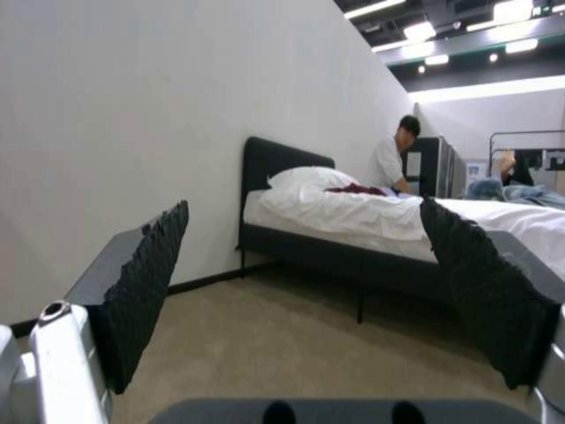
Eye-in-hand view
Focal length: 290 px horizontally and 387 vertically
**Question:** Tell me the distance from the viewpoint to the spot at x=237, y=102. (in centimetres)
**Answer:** 208.5 centimetres

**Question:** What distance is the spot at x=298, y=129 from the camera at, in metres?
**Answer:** 2.711 metres

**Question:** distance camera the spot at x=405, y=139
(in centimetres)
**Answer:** 290.6 centimetres

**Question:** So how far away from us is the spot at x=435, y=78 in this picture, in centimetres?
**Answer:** 738.0 centimetres

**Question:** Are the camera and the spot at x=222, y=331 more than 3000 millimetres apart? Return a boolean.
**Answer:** false

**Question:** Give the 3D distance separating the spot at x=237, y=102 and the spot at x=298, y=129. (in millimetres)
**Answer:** 783 millimetres

